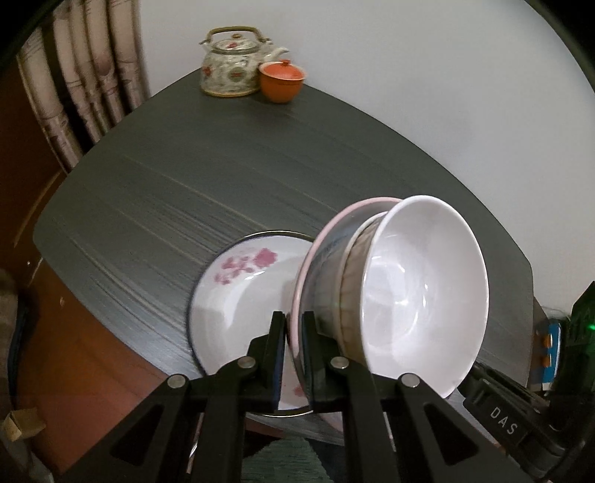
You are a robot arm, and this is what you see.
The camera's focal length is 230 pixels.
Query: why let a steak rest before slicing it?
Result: Resting lets the juices settle back into the meat so less runs out when you cut it.
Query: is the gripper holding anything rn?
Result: Yes, it's at a tilted stack of bowls, with a finger against them.
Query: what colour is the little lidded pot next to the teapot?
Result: It's orange.
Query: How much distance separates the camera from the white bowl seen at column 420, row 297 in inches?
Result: 6
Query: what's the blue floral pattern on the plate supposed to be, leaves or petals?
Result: The pattern is pink, not blue; looks like petals.
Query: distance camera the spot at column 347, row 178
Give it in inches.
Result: 13
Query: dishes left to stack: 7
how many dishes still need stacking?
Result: There are 7 dishes left to stack.
